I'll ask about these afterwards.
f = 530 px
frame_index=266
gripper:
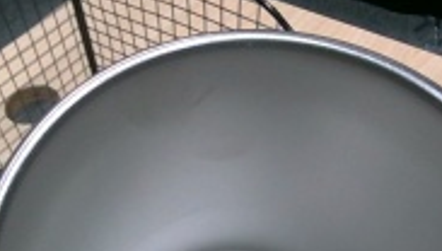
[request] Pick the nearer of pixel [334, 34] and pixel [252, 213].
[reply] Pixel [252, 213] is closer.
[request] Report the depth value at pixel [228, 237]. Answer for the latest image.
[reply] Around 0.118 metres.
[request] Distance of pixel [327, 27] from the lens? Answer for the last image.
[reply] It's roughly 0.549 metres from the lens.
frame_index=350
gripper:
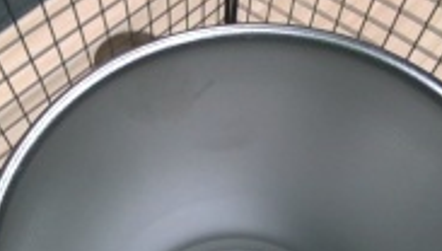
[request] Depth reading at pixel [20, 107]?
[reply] The depth is 0.329 metres.
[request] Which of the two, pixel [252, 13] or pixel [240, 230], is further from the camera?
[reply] Pixel [252, 13] is further.
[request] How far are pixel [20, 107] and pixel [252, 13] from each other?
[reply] 0.182 metres or so.
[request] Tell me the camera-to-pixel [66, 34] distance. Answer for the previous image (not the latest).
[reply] Close to 0.553 metres.
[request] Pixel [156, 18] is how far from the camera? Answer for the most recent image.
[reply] Its depth is about 0.378 metres.
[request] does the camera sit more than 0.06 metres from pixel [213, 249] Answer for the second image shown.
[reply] yes
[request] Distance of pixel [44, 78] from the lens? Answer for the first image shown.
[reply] Roughly 0.504 metres.
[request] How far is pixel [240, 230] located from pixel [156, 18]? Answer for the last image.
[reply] About 0.284 metres.
